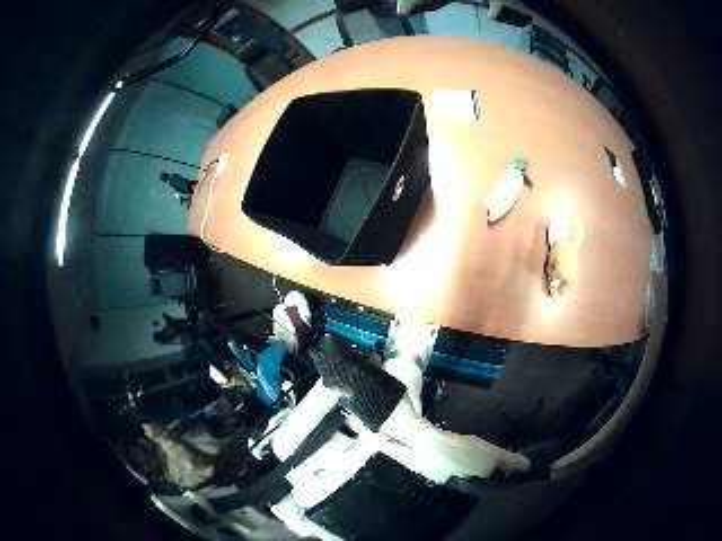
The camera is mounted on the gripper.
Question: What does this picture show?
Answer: A fisheye view of a room with an orange-brown table that has a black open bin and a few small items on it.

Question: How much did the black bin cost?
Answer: Can't tell from the photo.

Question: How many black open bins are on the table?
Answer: There is one black open bin on the table.

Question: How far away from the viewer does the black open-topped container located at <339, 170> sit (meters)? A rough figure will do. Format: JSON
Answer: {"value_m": 0.50}

